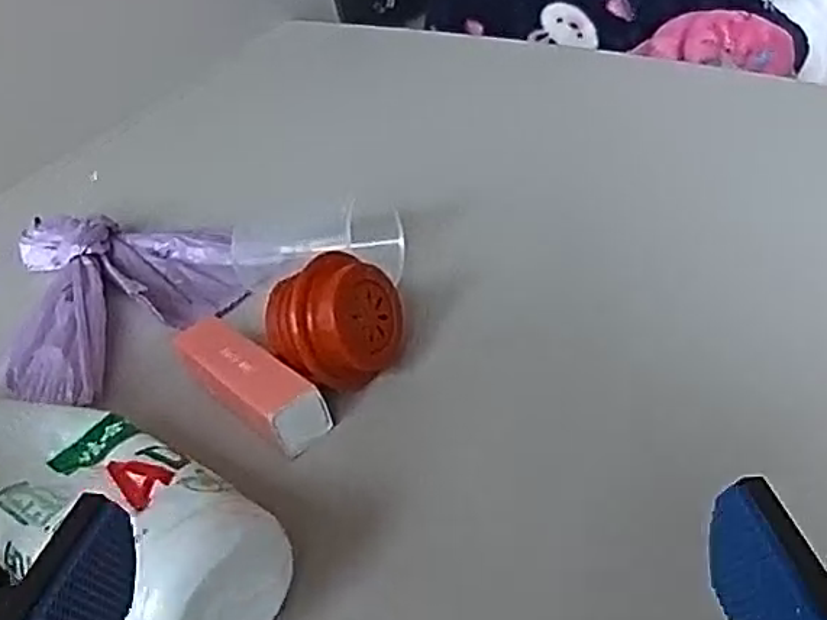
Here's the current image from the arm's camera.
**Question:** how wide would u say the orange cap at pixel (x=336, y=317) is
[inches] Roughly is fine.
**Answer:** Something like 2 in.

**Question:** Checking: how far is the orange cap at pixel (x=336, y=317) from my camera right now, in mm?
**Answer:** I'd estimate 275 mm.

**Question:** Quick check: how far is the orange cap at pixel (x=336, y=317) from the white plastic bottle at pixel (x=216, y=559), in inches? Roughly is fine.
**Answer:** Best guess: 4 in.

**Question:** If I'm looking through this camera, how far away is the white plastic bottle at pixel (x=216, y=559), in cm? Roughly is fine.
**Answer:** Roughly 20 cm from the viewpoint.

